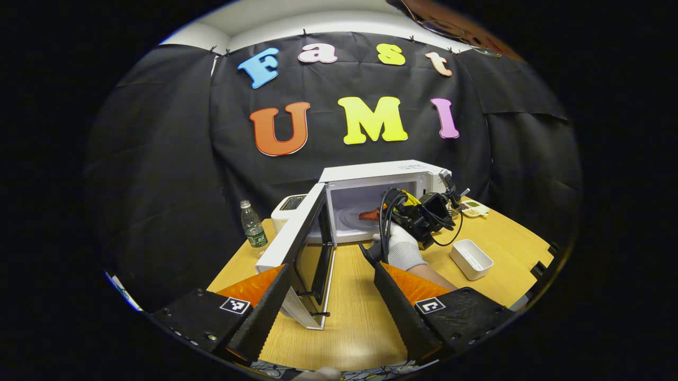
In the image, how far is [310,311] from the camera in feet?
0.586

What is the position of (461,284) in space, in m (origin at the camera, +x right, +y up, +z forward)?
(0.293, -0.247, 0.262)

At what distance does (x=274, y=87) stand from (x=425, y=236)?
0.942 meters

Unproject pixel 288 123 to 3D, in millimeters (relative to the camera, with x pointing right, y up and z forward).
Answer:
(-231, 377, 722)

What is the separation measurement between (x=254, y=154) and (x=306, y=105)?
37.0 cm

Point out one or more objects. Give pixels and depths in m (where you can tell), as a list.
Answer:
- white rectangular box (471, 259)
- white microwave (373, 175): 0.444 m
- white toaster-like appliance (288, 205): 0.514 m
- water bottle (254, 227)

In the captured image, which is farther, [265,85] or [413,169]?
[265,85]

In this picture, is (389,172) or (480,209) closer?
(389,172)

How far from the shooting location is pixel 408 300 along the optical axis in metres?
0.078

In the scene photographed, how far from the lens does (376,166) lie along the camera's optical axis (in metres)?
0.574

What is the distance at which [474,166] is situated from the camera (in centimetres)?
79.8

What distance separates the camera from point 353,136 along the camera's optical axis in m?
0.775

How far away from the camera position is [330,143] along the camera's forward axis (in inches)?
30.35

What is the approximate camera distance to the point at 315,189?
1.268ft

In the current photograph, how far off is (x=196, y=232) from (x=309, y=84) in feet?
3.210

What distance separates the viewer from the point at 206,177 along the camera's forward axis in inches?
24.46

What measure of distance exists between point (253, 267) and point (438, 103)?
1217mm

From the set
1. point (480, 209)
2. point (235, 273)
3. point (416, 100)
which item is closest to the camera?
point (235, 273)
